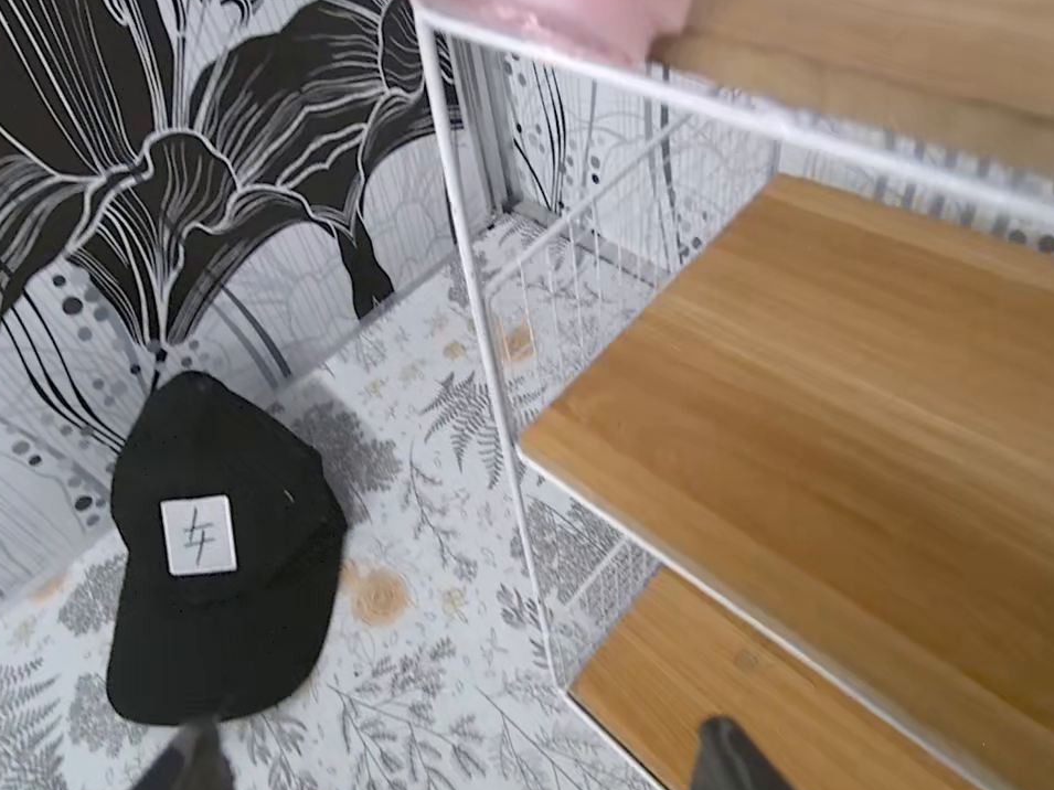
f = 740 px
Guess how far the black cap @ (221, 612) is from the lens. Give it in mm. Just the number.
515

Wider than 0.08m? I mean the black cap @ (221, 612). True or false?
true

